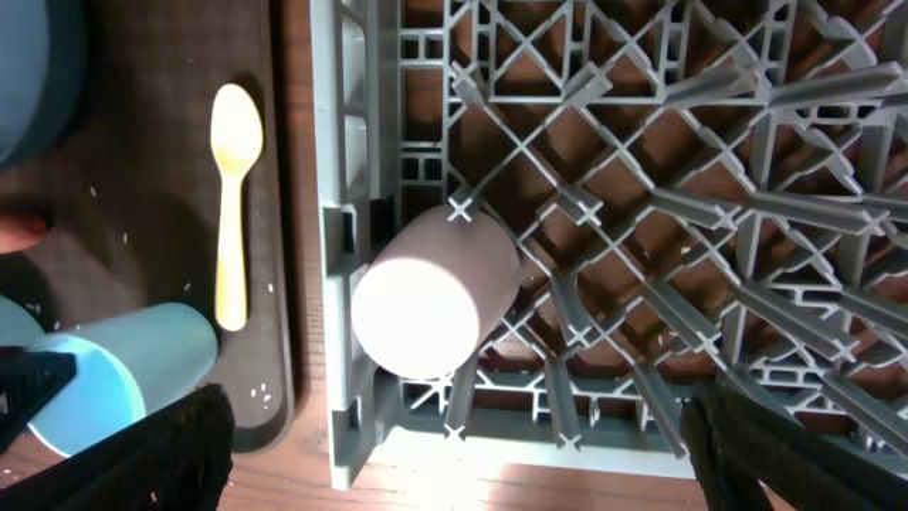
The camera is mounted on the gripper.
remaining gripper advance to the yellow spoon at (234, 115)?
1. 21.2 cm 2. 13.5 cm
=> 1
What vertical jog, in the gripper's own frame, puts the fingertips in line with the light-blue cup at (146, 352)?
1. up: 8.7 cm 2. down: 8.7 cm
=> 2
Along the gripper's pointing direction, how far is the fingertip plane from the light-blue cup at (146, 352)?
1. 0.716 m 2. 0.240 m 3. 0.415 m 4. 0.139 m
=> 4
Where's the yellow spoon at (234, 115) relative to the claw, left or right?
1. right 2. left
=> 2
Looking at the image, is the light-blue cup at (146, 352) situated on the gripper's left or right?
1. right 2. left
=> 2
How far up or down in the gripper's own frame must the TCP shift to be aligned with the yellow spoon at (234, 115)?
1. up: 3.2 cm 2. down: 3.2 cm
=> 1
